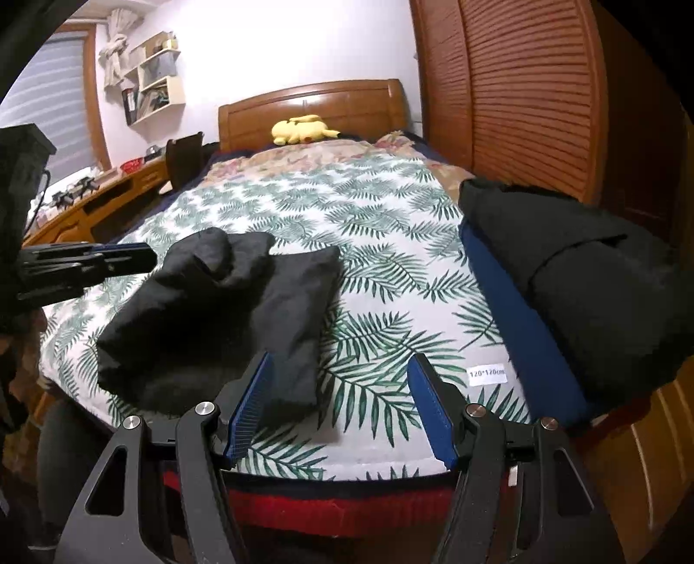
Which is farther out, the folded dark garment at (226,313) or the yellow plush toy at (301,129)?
the yellow plush toy

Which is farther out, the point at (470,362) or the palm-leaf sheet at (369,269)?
the palm-leaf sheet at (369,269)

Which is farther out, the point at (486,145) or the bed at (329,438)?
the point at (486,145)

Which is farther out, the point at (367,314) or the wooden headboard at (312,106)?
the wooden headboard at (312,106)

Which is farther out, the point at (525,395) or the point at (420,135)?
the point at (420,135)

